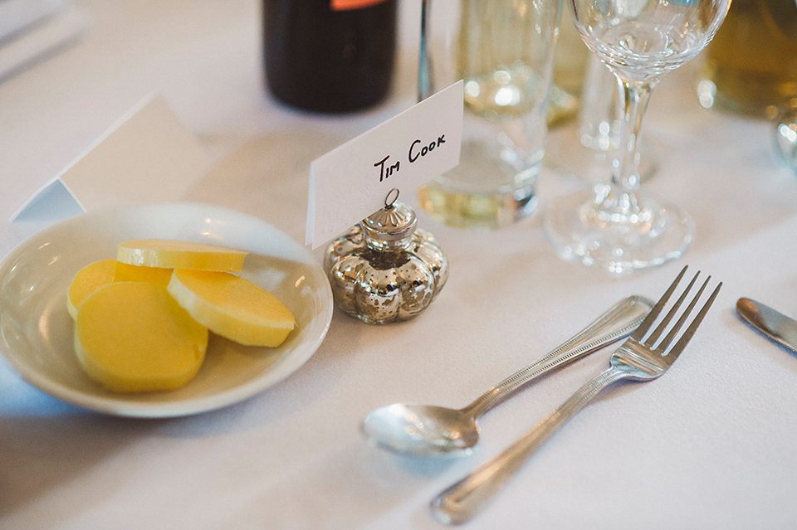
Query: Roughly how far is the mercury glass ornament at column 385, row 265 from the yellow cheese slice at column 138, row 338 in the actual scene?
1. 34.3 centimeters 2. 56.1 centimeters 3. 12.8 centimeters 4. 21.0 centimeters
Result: 3
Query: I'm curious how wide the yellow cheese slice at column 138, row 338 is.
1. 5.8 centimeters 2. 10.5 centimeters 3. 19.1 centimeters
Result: 1
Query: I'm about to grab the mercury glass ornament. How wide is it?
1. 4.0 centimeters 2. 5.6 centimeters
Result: 2
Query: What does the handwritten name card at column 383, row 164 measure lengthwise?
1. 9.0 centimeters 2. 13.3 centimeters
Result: 1
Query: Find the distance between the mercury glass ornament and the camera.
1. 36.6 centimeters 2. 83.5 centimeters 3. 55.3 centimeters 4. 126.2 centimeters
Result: 3
